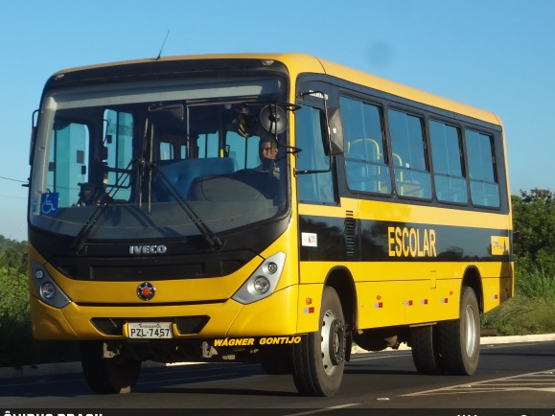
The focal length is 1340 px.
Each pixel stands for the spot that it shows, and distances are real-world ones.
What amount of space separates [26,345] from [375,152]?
7.83 m

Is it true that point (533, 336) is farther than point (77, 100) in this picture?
Yes

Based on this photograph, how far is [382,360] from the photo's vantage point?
73.7 ft

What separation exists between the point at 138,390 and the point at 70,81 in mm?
3863

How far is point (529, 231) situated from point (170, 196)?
39515 mm

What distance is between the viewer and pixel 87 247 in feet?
43.1

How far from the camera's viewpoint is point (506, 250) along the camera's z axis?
66.0ft

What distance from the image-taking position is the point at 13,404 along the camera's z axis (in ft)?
44.4

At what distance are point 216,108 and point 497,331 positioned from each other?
73.8 feet

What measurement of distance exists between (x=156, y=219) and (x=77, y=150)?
4.41ft

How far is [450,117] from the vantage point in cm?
1847

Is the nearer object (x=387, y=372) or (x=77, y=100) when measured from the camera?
(x=77, y=100)

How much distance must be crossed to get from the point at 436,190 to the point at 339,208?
350 cm

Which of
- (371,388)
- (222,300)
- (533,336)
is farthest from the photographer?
(533,336)

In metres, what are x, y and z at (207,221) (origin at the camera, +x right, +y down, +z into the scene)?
(-0.67, 0.13, 12.84)

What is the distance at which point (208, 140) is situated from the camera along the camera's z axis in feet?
43.3

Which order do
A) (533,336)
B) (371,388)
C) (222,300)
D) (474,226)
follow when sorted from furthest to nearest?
(533,336)
(474,226)
(371,388)
(222,300)

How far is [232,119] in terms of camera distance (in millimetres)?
13209

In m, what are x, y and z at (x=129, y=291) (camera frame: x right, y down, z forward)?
(-1.43, 0.82, 12.97)

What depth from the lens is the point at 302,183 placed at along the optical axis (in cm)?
1321

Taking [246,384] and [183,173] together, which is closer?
[183,173]

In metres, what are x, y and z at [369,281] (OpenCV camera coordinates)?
(1.02, 0.81, 14.84)

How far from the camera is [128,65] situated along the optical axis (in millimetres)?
13724
